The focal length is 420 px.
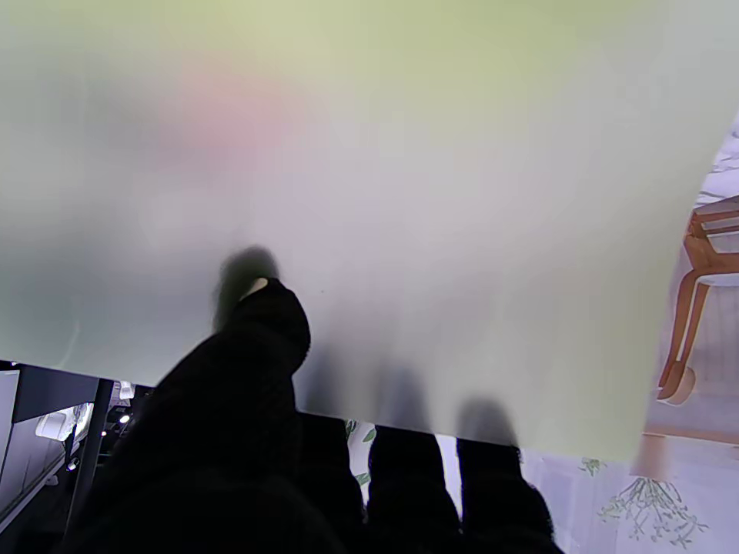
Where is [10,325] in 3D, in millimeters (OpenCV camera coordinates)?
(-103, 14, 109)

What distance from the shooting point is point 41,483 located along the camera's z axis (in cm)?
409.6

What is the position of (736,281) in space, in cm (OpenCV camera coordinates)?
(40.1, 0.6, 50.7)

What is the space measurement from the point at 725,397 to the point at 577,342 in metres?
0.483

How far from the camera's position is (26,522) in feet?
12.552

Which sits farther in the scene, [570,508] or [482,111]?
[570,508]

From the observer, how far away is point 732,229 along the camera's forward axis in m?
0.512

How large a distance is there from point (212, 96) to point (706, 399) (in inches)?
23.38

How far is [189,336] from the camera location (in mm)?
118

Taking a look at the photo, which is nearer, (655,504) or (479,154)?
(479,154)

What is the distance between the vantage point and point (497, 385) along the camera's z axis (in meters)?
0.136

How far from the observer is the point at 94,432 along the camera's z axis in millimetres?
886

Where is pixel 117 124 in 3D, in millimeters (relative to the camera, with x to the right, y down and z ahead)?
(-65, -39, 103)

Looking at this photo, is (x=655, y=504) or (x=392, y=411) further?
(x=655, y=504)

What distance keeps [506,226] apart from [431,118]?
1.47 inches

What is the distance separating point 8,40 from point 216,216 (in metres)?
0.063

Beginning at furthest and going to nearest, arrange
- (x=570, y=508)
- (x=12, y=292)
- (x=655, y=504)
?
(x=570, y=508) > (x=655, y=504) > (x=12, y=292)

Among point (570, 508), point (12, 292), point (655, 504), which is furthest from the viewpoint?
point (570, 508)

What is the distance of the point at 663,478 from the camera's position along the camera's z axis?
492mm

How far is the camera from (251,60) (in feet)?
0.347

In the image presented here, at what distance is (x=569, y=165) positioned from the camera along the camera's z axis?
0.413ft

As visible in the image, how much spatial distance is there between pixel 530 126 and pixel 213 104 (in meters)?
0.085

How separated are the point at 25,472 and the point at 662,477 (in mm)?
5628
